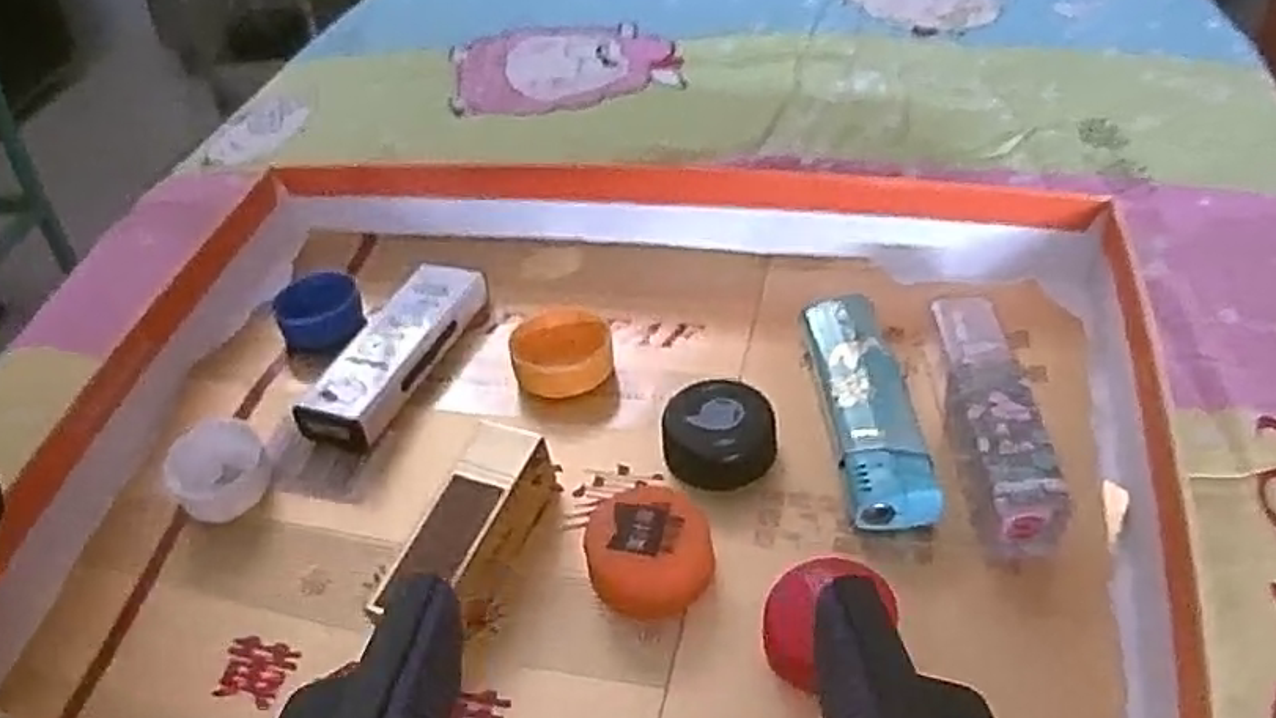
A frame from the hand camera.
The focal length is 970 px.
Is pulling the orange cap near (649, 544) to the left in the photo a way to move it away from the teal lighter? Yes
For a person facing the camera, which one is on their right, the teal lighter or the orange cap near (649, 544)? The orange cap
